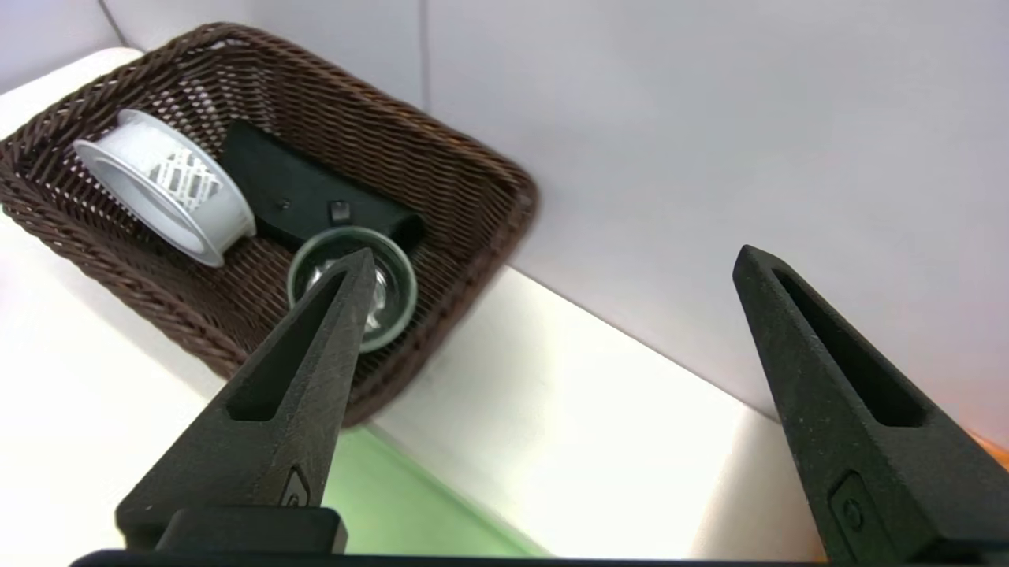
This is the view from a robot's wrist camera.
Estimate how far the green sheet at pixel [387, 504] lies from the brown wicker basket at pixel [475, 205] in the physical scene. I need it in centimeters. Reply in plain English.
The vector from the brown wicker basket at pixel [475, 205] to the green sheet at pixel [387, 504] has a length of 19.9 centimeters.
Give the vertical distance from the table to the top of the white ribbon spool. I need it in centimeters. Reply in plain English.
Measured up from the table, the highest point of the white ribbon spool is at 11.5 centimeters.
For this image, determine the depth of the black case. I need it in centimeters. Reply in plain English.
In this image, the depth of the black case is roughly 36.5 centimeters.
